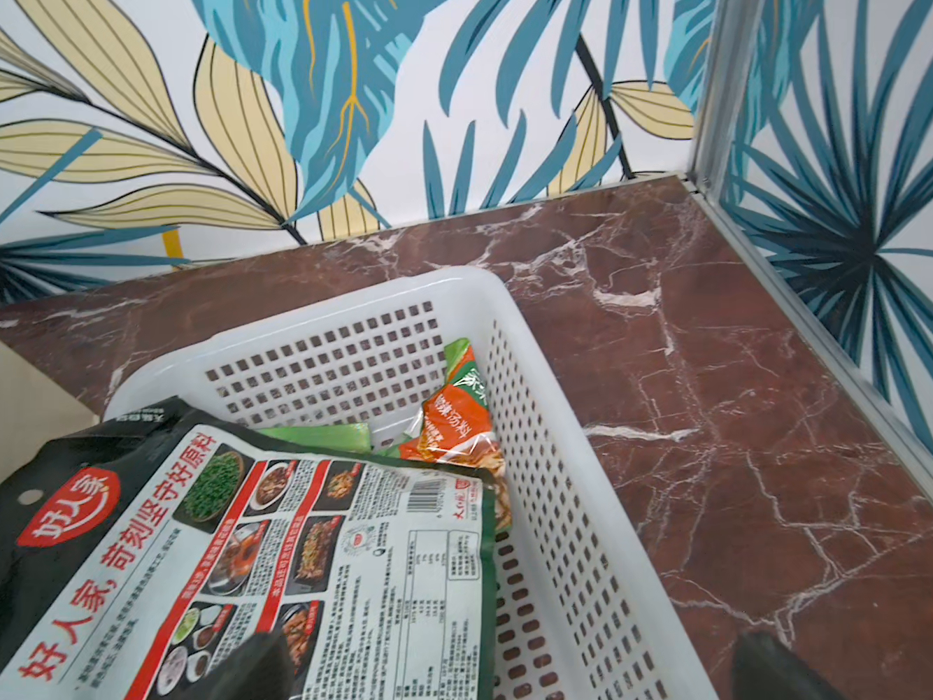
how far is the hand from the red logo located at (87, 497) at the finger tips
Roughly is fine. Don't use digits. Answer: two hundred sixty-six millimetres
